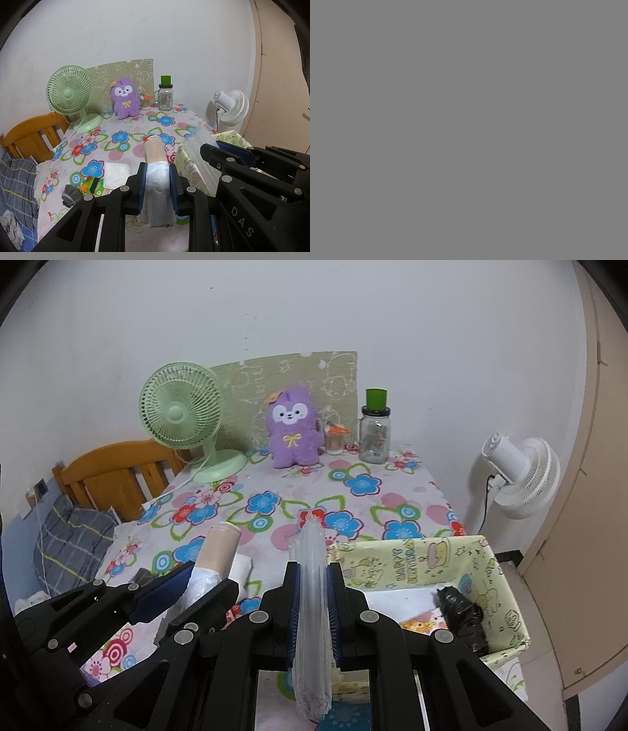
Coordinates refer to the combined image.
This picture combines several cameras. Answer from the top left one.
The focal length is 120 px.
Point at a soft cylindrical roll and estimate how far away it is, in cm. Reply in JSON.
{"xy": [155, 150], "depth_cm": 12.5}
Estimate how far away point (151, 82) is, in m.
0.661
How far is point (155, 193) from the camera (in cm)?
9.9
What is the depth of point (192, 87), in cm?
75.3
